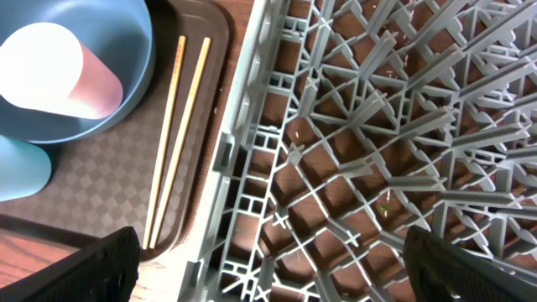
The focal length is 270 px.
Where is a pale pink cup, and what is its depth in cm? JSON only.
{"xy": [59, 80], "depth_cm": 22.4}
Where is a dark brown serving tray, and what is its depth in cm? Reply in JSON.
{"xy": [92, 200], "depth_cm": 29.9}
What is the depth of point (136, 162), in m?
0.302
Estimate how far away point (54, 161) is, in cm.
30.8
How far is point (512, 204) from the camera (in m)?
0.190
